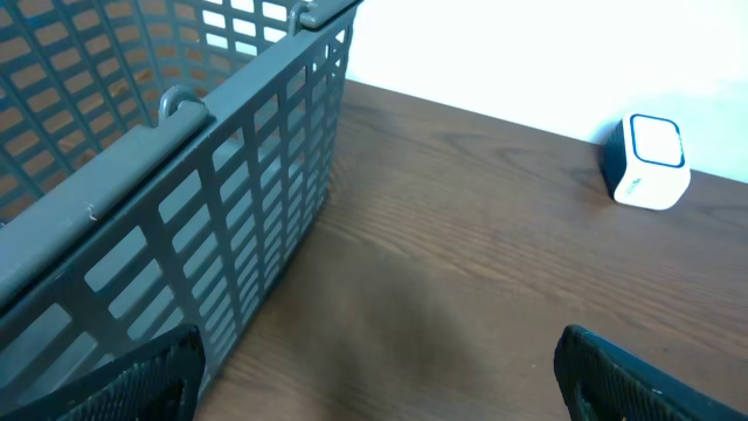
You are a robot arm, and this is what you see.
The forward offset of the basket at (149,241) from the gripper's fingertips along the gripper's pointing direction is 5.9 cm.
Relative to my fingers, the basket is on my left.
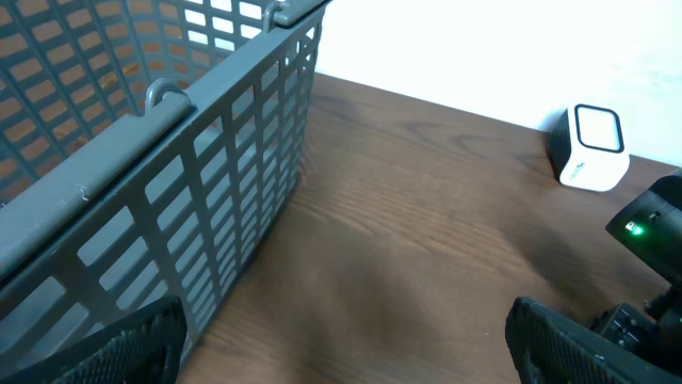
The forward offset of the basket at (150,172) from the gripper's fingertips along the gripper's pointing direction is 5.1 cm.
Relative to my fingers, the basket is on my left.
